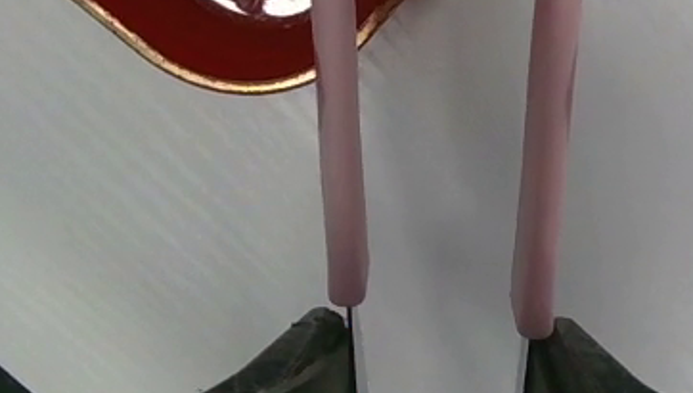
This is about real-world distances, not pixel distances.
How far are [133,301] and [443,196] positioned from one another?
0.081 meters

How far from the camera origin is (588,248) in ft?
0.594

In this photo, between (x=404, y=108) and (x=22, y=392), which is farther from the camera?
(x=22, y=392)

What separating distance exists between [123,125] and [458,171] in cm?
7.4

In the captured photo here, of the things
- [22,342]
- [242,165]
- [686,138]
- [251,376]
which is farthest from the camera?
[22,342]

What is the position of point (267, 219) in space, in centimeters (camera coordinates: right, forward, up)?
(-1.7, 19.2, -0.5)

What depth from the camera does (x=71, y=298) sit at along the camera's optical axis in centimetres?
21.0

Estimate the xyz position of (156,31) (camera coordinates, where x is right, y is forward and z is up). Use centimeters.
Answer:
(-3.5, 16.1, 3.1)

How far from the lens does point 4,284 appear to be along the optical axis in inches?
8.33

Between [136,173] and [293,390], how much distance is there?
10.7 centimetres

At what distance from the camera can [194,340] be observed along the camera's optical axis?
0.684 feet

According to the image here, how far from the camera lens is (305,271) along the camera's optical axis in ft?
0.642

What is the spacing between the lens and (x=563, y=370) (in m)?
0.102

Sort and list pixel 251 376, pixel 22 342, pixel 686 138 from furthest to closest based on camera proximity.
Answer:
1. pixel 22 342
2. pixel 686 138
3. pixel 251 376

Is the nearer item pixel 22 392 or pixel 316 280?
pixel 316 280

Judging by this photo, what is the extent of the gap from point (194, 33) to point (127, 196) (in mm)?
48

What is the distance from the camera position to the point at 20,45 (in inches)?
7.33

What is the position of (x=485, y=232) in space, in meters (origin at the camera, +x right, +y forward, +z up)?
(0.032, 0.184, -0.008)

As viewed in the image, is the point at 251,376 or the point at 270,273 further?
the point at 270,273

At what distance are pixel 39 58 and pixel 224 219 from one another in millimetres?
52

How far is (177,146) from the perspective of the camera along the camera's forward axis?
0.620ft

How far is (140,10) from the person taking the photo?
0.162m

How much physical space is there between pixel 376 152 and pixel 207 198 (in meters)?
0.041
